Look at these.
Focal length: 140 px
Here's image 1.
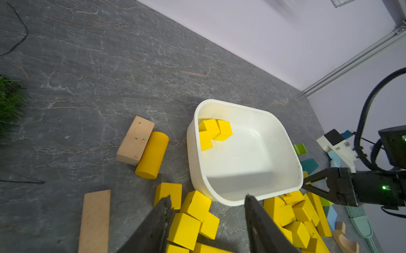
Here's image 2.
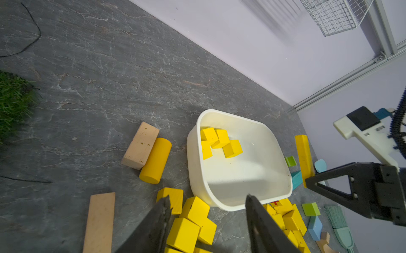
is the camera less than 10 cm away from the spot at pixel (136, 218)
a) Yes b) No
b
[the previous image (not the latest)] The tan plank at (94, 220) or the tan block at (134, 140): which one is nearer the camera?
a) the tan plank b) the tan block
a
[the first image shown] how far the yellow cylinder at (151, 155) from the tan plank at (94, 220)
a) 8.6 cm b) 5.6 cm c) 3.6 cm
a
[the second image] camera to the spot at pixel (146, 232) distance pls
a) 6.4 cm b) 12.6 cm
a
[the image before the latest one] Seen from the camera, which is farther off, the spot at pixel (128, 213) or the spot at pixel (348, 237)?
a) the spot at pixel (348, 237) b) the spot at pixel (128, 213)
a
